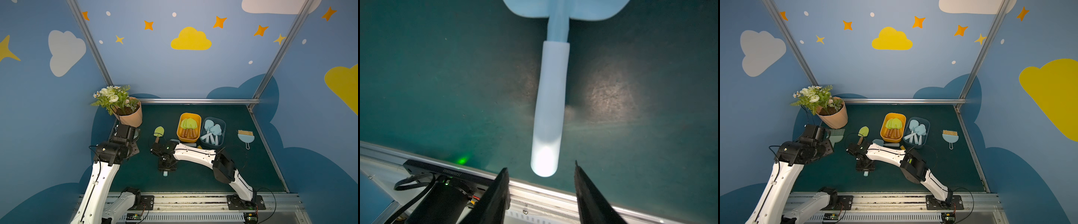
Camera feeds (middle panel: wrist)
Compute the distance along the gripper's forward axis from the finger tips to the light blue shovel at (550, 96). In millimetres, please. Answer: 17 mm.
